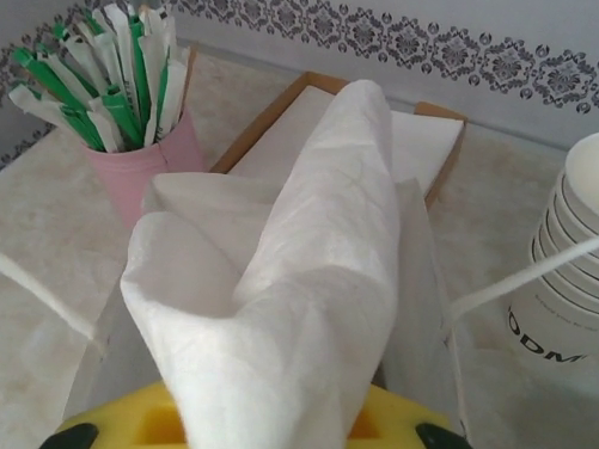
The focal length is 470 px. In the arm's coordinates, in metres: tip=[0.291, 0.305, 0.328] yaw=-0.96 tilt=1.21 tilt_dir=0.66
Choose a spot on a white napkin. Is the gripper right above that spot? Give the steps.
White napkin: at (286, 264)
Spot straight below the gripper: below the image
Error right in the image: about 0.008 m
Error up in the image: about 0.010 m
Image right, in the arm's axes = (cos(yaw), sin(yaw)) = (cos(-0.96), sin(-0.96)) = (0.574, -0.819)
Image up, in the arm's axes = (-sin(yaw), cos(yaw)) = (0.819, 0.574)
Move = error right * image right + error up * image up = 0.008 * (0.574, -0.819) + 0.010 * (0.819, 0.574) = (0.013, -0.001) m
New position = tip + move = (0.291, 0.305) + (0.013, -0.001) = (0.304, 0.304) m
Length of the move = sqrt(0.013^2 + (-0.001)^2) = 0.013 m
Lined up (within 0.02 m)? 0.013 < 0.02, so yes
